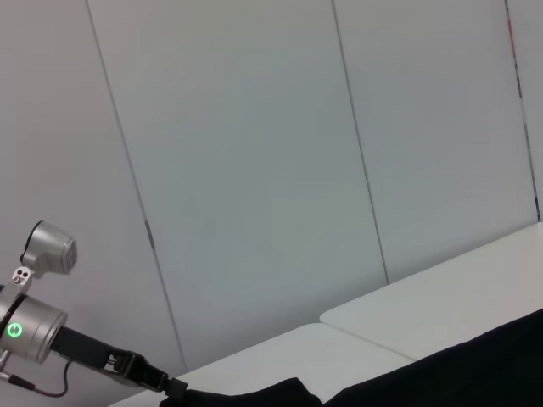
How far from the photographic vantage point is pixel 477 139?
3.339 ft

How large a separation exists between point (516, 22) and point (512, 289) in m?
0.547

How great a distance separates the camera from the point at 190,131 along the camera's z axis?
792mm

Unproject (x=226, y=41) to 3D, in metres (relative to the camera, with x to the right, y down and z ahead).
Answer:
(-0.078, -0.257, 0.805)

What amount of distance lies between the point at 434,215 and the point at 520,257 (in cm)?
16.5

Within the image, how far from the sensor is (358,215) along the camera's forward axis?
924mm

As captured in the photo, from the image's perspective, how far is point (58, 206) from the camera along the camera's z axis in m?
0.726

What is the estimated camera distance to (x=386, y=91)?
929 mm

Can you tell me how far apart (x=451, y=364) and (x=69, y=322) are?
518mm

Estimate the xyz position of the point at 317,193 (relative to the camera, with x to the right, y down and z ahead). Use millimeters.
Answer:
(72, -21, 888)

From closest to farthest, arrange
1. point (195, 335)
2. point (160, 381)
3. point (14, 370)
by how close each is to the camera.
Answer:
point (160, 381)
point (14, 370)
point (195, 335)

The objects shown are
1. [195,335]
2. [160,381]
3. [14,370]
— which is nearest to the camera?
[160,381]

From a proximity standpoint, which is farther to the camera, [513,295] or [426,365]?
[513,295]

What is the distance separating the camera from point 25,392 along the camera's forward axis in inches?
27.97

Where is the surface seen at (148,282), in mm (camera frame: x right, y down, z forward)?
(-195, 117, 783)

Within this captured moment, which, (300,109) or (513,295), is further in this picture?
(300,109)

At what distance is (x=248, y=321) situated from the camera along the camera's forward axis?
851 millimetres

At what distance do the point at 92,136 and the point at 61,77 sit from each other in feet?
0.291

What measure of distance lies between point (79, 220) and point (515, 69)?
86.6 centimetres

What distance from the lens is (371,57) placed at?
0.911 m

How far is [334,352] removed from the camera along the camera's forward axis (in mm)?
700

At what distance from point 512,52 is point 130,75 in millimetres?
745
